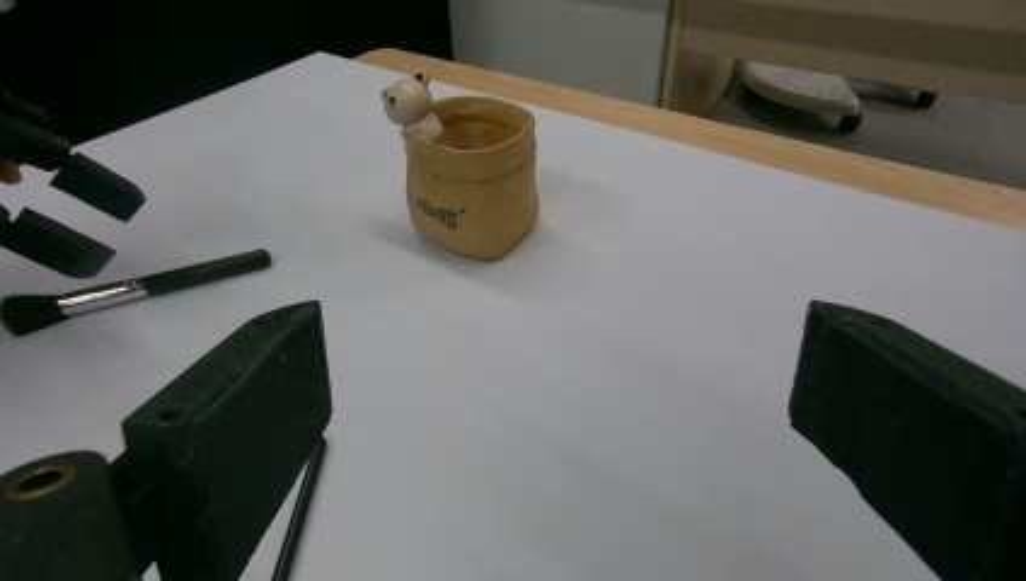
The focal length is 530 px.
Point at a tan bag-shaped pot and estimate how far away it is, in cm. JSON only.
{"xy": [473, 175], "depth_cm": 28.7}
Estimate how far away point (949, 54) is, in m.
1.124
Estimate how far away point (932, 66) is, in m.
1.153
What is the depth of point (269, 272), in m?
0.333
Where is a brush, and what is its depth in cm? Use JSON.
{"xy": [134, 291], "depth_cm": 31.7}
